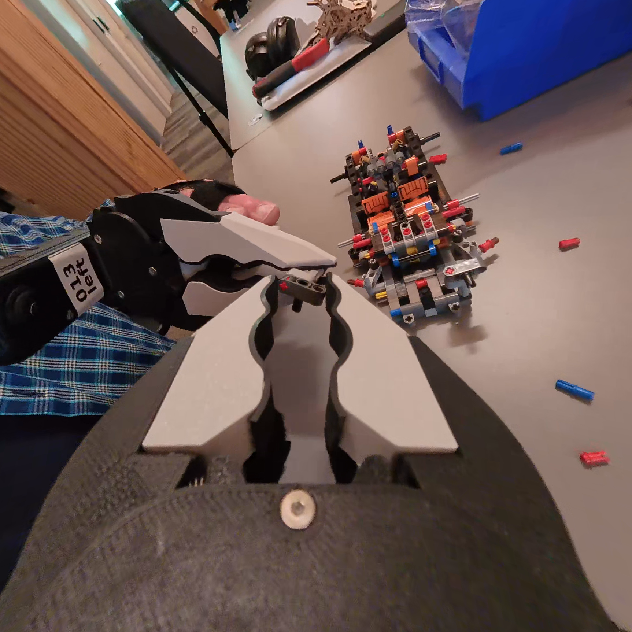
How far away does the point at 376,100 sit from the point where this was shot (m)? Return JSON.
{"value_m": 0.408}
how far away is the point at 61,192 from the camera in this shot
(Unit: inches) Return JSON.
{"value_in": 17.4}
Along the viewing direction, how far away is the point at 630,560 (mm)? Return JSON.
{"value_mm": 140}
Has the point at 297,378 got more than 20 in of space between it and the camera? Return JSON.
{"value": false}
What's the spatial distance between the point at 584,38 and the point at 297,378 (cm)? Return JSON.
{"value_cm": 36.7}
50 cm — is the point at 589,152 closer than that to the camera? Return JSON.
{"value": true}
